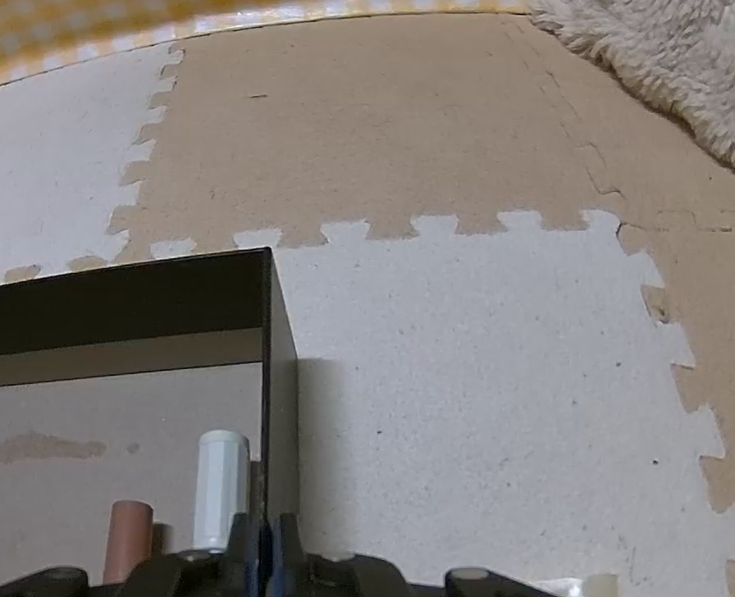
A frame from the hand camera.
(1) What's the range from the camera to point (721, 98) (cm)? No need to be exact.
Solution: 33 centimeters
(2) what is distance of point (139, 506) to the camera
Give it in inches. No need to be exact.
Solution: 8 inches
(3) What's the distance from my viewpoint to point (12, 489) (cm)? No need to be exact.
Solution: 23 centimeters
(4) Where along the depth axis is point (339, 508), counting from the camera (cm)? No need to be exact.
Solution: 22 centimeters
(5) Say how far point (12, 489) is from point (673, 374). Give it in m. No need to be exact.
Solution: 0.31 meters
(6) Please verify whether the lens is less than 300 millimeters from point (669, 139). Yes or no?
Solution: no
